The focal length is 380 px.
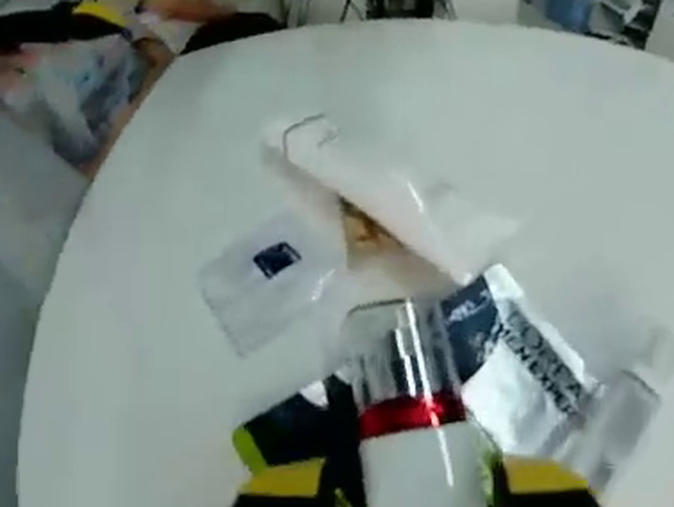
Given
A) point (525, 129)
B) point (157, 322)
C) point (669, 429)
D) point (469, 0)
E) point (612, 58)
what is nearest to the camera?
point (669, 429)

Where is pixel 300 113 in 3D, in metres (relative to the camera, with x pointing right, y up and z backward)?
(-0.035, 0.119, -0.305)

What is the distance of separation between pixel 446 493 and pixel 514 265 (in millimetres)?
135

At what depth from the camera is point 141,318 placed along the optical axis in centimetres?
20.0

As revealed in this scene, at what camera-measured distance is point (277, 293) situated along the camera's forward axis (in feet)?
0.643

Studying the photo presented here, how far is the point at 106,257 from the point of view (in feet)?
0.773

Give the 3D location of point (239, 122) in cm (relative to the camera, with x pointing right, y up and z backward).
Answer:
(-9.0, 11.6, -31.1)

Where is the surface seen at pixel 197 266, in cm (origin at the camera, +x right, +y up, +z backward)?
(-8.6, -0.6, -21.6)

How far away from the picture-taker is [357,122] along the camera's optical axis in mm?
287

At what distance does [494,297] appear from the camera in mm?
175

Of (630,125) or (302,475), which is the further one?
(630,125)

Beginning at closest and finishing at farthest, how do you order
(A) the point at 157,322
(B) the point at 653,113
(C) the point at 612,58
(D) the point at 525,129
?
(A) the point at 157,322, (D) the point at 525,129, (B) the point at 653,113, (C) the point at 612,58

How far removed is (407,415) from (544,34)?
1.866 ft

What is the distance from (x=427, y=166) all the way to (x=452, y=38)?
27.6 centimetres

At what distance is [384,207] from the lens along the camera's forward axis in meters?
0.196

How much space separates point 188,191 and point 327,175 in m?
0.111

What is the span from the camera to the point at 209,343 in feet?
0.604

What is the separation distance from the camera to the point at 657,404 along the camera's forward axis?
103mm

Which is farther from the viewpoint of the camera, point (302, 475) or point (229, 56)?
point (229, 56)

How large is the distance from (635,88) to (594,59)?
0.079 meters

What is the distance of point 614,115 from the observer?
0.282m

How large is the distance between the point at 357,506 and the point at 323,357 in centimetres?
7.0

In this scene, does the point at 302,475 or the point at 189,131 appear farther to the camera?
the point at 189,131
